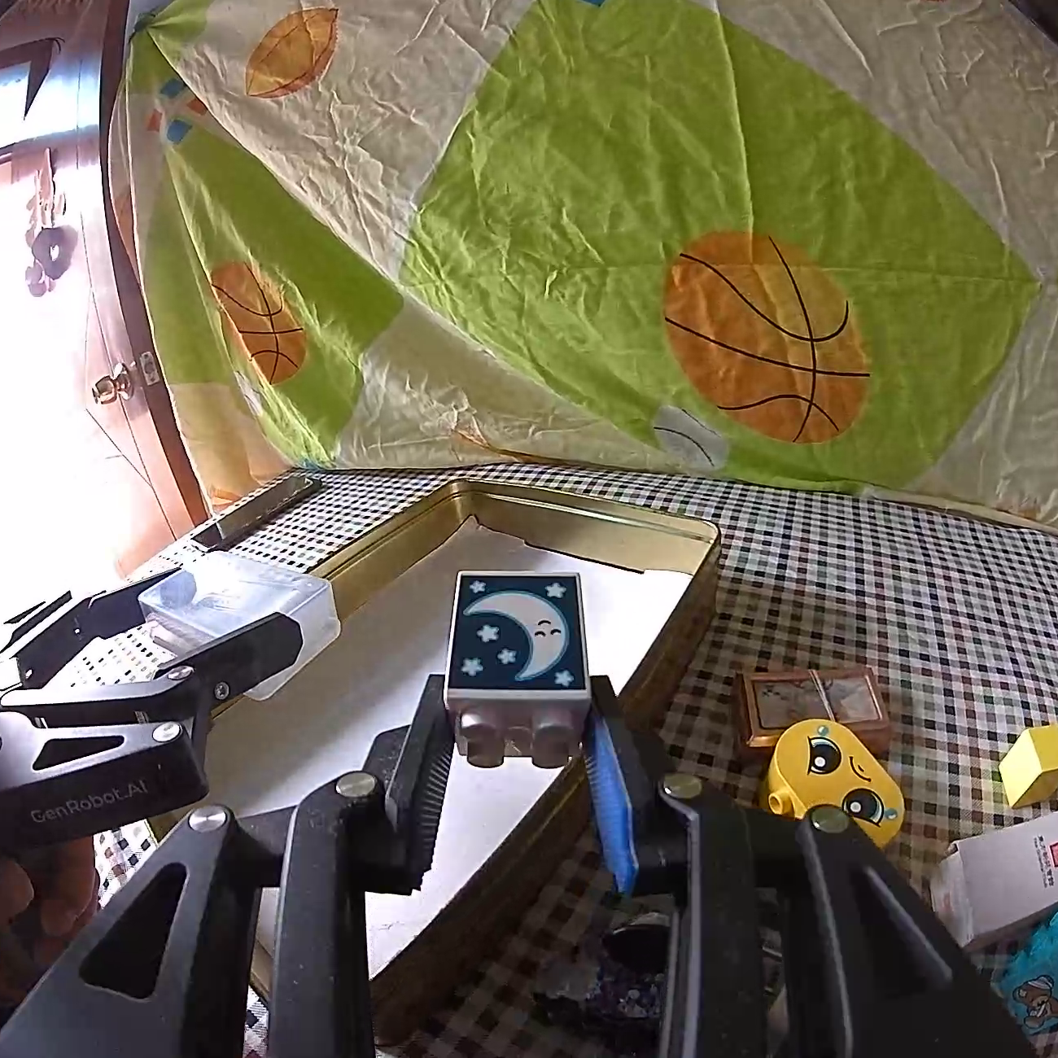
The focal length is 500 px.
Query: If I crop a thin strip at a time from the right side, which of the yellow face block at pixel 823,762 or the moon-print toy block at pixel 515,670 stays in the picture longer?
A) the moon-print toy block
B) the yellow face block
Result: A
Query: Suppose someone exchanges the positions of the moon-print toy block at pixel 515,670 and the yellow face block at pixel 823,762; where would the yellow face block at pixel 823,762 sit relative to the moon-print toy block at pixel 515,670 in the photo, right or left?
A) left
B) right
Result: A
